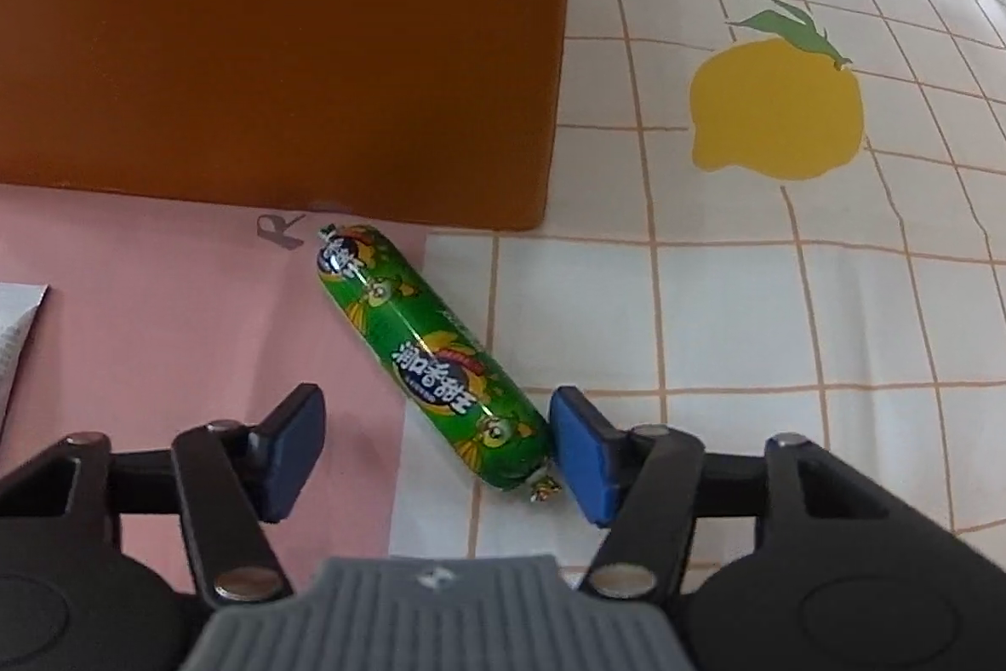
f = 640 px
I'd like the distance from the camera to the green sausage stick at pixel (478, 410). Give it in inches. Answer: 5.8 in
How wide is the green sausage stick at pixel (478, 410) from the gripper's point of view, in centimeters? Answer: 2.1 cm
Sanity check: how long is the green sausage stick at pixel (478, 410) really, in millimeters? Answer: 94 mm
